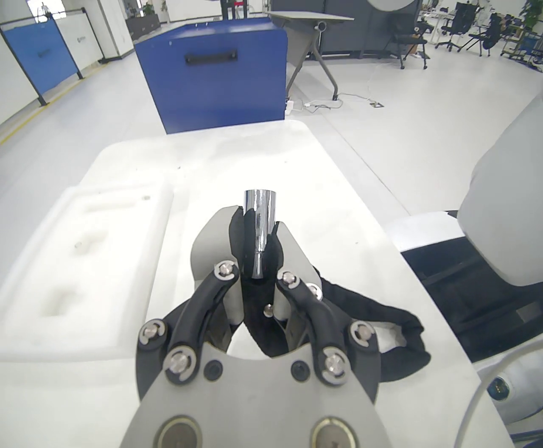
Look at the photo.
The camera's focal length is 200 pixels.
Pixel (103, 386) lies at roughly 8 in from the camera.
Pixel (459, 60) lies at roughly 142 in from the camera.
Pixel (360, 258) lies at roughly 12 in from the camera.
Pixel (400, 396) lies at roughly 7 in from the camera.
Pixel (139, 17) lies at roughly 191 in from the camera.
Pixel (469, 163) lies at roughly 58 in from the camera.
